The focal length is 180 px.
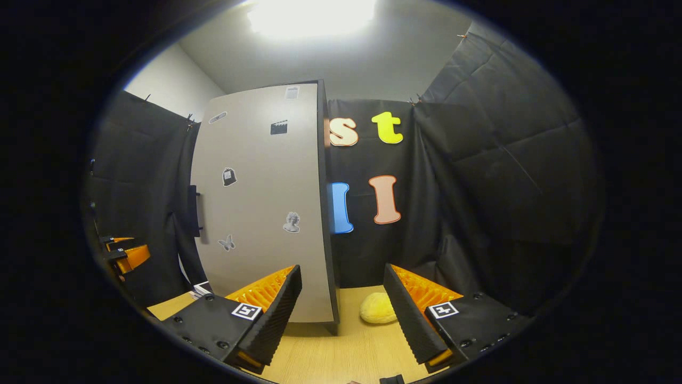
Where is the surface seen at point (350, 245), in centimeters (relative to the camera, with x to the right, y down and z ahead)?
(4.2, 26.7, 77.4)

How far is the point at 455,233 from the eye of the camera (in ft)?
2.089

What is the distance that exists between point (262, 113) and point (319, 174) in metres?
0.219

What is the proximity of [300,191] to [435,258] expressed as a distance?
80.0cm

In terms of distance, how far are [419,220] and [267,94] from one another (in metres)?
0.861

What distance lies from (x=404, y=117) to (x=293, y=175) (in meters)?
0.906

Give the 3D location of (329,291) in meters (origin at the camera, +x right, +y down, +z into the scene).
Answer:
(-0.027, 0.226, 0.303)

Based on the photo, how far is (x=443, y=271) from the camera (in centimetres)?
65.2

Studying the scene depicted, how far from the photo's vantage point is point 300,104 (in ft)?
1.092

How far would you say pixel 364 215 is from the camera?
0.796 m

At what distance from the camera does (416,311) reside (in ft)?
0.228

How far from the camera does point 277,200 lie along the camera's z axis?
309 millimetres

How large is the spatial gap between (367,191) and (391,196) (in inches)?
4.90

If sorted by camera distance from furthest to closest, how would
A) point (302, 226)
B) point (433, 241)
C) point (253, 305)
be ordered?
point (433, 241)
point (302, 226)
point (253, 305)

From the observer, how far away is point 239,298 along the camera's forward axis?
7.6 cm

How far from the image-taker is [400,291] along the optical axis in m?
0.101

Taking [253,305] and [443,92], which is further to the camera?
[443,92]

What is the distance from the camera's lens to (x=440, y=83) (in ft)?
1.743

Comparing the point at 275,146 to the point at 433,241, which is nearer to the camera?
the point at 275,146

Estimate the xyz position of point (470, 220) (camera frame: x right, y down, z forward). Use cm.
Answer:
(51.1, 10.8, 52.8)

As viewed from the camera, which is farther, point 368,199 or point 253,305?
point 368,199

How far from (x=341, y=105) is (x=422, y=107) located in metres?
0.494

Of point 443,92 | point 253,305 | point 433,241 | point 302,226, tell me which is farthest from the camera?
point 433,241
